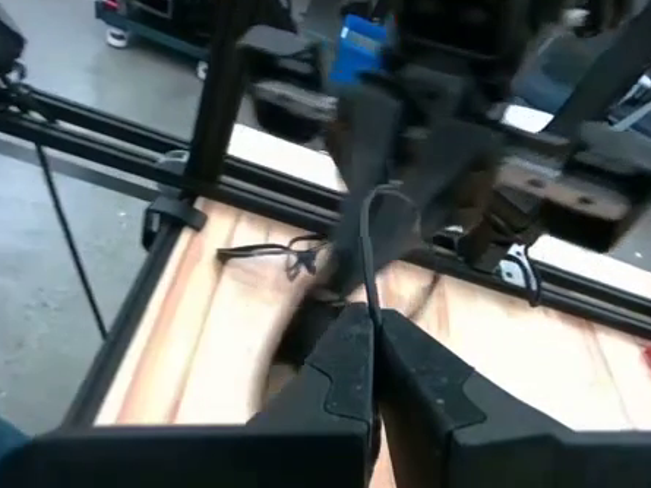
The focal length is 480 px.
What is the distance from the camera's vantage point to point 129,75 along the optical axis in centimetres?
205.8

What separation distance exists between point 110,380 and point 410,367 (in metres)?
0.344

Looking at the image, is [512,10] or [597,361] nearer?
[512,10]

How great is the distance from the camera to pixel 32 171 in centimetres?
149.8

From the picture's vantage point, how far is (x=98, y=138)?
55.2 cm

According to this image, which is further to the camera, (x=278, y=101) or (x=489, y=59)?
(x=278, y=101)

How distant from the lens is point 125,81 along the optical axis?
6.613 feet

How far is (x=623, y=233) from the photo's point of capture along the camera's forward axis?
187 mm

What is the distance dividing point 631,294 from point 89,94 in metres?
1.925

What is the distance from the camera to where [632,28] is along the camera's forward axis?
43.2 cm

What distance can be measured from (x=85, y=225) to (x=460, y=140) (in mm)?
1459

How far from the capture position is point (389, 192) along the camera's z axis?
179 millimetres

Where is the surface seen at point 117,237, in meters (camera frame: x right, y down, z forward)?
(-0.625, -0.020, 1.426)

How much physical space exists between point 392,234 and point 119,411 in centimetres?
27.4

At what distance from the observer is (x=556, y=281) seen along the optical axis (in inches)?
26.02

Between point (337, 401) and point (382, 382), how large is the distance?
1.13 inches

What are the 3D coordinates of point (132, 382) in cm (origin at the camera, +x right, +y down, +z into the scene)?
(-14.8, 10.6, 36.3)

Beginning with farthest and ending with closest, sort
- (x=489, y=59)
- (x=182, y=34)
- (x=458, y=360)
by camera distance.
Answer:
1. (x=182, y=34)
2. (x=489, y=59)
3. (x=458, y=360)

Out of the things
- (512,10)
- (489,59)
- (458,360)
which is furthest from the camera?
(489,59)

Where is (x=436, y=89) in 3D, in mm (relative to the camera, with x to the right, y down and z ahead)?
(44, -62, 188)

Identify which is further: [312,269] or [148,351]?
[312,269]

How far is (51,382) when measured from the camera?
3.503 feet
